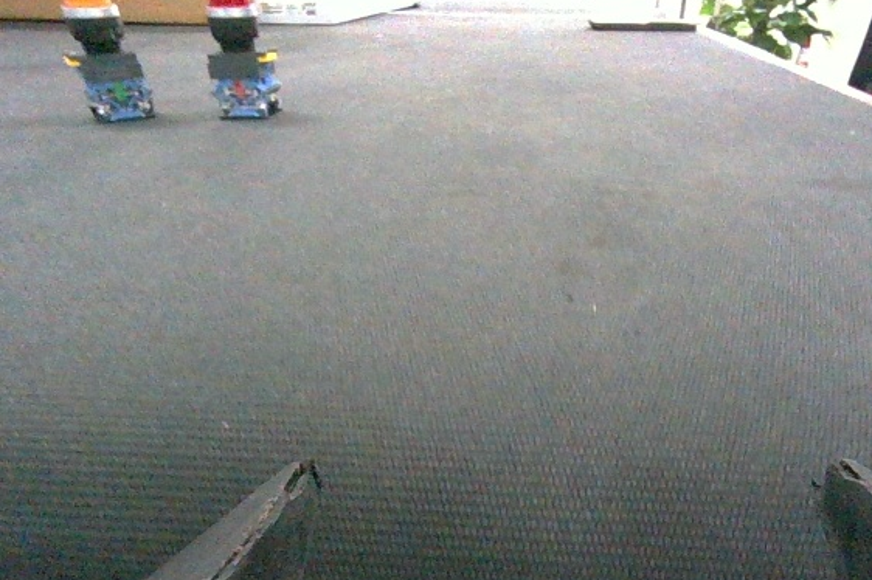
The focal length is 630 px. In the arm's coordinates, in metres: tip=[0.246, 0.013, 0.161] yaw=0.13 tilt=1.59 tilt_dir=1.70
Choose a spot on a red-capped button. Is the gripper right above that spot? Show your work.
Red-capped button: pixel (236, 50)
Going straight down, the gripper lands at: (556, 575)
Error right in the picture: about -0.186 m
Error up in the picture: about 0.347 m
Picture right, in the arm's axes = (cos(yaw), sin(yaw)) = (cos(0.13), sin(0.13)) = (0.992, 0.130)
Picture up, in the arm's axes = (-sin(yaw), cos(yaw)) = (-0.130, 0.992)
Move = error right * picture right + error up * picture up = -0.186 * (0.992, 0.130) + 0.347 * (-0.130, 0.992) = (-0.230, 0.320) m
New position = tip + move = (0.246, 0.013) + (-0.230, 0.320) = (0.016, 0.333) m
Length of the move = sqrt((-0.230)^2 + 0.320^2) = 0.394 m
Lined up (within 0.02 m)? 0.394 >= 0.02, so no
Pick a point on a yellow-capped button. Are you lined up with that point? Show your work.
Yellow-capped button: pixel (96, 50)
Going straight down, the gripper lands at: (556, 575)
Error right in the picture: about -0.266 m
Error up in the picture: about 0.334 m
Picture right, in the arm's axes = (cos(yaw), sin(yaw)) = (cos(0.13), sin(0.13)) = (0.992, 0.130)
Picture up, in the arm's axes = (-sin(yaw), cos(yaw)) = (-0.130, 0.992)
Move = error right * picture right + error up * picture up = -0.266 * (0.992, 0.130) + 0.334 * (-0.130, 0.992) = (-0.307, 0.297) m
New position = tip + move = (0.246, 0.013) + (-0.307, 0.297) = (-0.061, 0.310) m
Length of the move = sqrt((-0.307)^2 + 0.297^2) = 0.427 m
Lined up (within 0.02 m)? 0.427 >= 0.02, so no
